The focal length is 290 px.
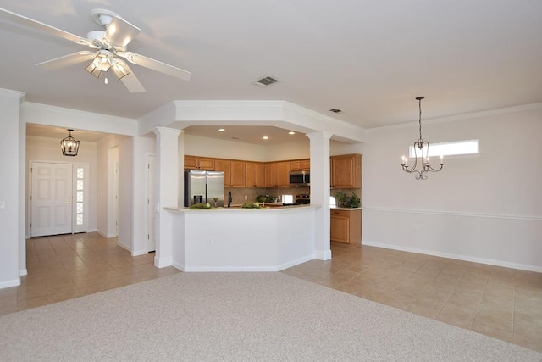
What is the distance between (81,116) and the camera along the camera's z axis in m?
4.93

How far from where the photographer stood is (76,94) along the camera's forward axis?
13.3ft

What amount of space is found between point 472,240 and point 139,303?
556cm

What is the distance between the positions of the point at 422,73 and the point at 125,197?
230 inches

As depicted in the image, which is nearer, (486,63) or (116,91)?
(486,63)

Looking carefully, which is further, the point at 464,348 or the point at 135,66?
the point at 135,66

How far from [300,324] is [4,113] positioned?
185 inches

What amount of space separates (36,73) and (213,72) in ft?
6.71

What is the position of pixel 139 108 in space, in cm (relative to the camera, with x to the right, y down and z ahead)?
(-222, -121, 481)

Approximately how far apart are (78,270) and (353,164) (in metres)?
5.75

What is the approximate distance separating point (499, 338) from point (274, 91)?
3633 millimetres

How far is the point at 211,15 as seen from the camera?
223 centimetres

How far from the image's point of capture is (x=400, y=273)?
4492mm

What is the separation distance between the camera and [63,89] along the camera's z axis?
12.6 ft

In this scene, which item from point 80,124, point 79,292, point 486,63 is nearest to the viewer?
point 486,63

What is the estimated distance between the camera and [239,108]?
4.42 m

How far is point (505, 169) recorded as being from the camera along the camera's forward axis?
16.1 ft

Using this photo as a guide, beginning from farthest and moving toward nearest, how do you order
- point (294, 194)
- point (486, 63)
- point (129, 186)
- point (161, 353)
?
point (294, 194) → point (129, 186) → point (486, 63) → point (161, 353)

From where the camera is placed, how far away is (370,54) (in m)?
2.90

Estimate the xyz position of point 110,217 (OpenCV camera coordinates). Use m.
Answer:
(-4.22, 0.96, 7.51)

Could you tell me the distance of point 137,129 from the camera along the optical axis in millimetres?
5668

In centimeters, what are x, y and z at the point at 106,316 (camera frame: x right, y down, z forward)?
(-174, 143, 301)
